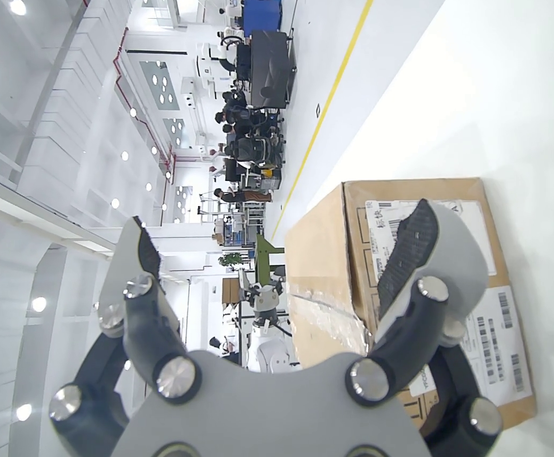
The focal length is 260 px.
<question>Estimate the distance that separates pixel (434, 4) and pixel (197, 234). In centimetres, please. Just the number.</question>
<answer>605</answer>
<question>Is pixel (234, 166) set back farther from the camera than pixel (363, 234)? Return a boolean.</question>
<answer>True</answer>
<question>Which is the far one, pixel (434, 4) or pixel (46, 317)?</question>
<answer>pixel (46, 317)</answer>
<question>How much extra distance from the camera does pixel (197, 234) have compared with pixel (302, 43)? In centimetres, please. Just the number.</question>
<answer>326</answer>
